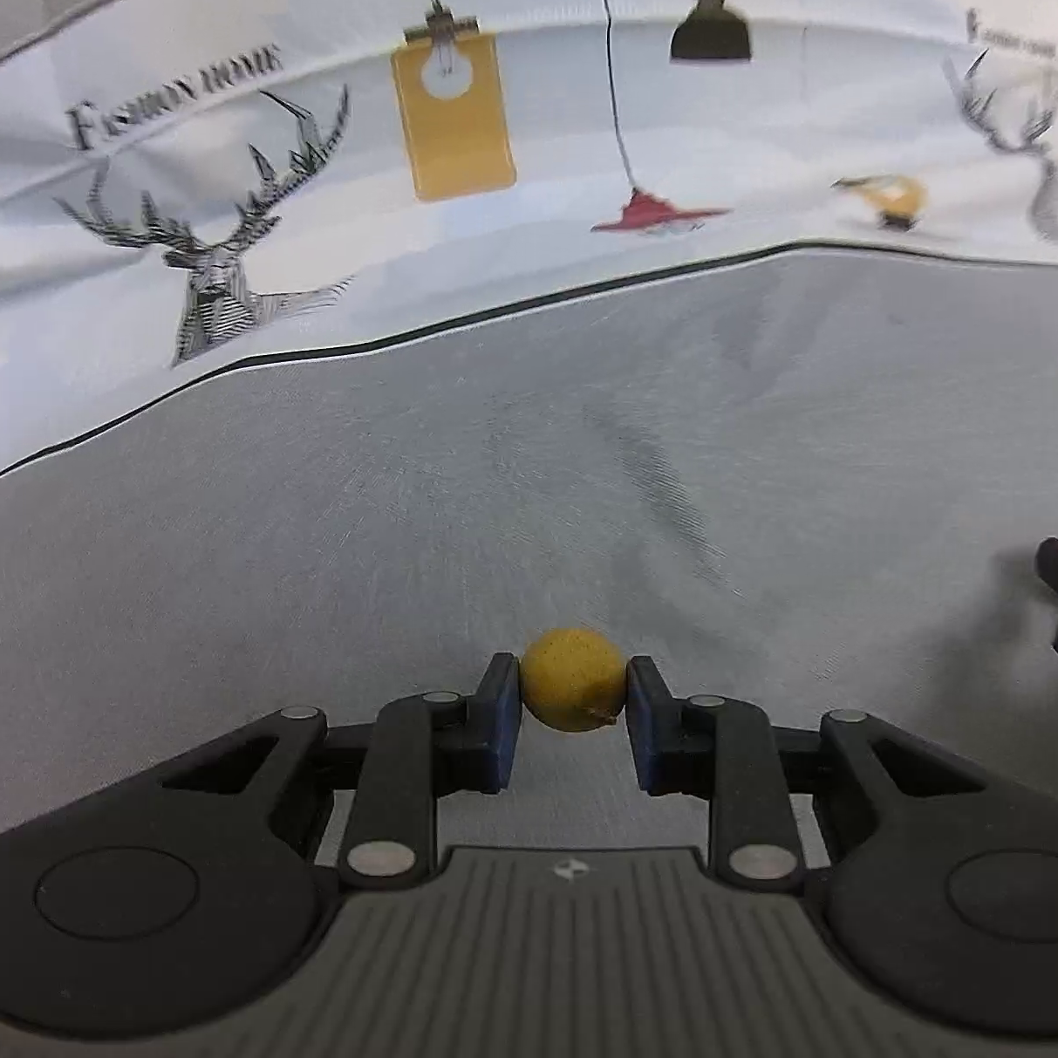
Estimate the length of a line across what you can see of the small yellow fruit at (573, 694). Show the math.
Physical size ≈ 2.3 cm
Endpoints: (573, 628), (573, 733)
Apparent size = 733 − 628 = 105 px
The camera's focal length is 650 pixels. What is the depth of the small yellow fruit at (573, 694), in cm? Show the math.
Distance = focal length × physical size / apparent size = 650 × 2.3 / 105 = 14.2 cm
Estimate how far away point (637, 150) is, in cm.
35.1
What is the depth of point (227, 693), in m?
0.20
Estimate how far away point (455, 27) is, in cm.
27.9
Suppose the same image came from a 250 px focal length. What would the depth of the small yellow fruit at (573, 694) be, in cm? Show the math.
Distance = focal length × physical size / apparent size = 250 × 2.3 / 105 = 5.5 cm
